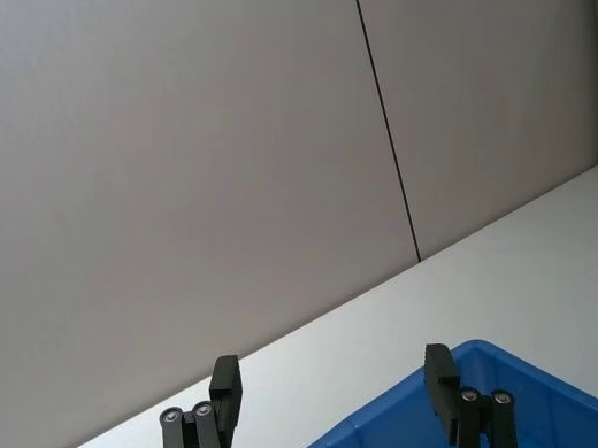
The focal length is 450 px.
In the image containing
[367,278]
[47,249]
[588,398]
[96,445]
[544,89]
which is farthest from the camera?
[544,89]

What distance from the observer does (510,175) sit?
701 mm

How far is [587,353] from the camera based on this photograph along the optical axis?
402 millimetres

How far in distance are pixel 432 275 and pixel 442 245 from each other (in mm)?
77

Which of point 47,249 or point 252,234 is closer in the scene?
point 47,249

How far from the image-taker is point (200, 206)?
19.79 inches

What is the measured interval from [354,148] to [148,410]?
1.287ft

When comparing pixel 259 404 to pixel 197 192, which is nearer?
pixel 259 404

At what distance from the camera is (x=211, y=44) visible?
47.8cm

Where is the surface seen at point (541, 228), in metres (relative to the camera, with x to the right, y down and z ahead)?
(0.347, 0.006, 0.639)

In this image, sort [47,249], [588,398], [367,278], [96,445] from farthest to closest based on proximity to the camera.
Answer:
[367,278] > [96,445] > [47,249] > [588,398]

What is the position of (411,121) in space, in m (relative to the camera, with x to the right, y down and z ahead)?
(0.151, -0.139, 0.604)

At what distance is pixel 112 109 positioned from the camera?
44.9cm

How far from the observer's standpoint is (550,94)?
0.70 m

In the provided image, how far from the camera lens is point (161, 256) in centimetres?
49.4

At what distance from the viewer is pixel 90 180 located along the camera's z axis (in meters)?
0.45

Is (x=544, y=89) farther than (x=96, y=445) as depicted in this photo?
Yes

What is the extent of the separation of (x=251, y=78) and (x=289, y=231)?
18.4 centimetres

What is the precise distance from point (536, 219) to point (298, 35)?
439 millimetres

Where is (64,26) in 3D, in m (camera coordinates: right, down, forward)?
(-0.219, -0.185, 0.420)

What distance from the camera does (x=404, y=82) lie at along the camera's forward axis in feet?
1.93

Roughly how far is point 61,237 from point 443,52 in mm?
519

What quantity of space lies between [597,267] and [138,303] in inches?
20.40
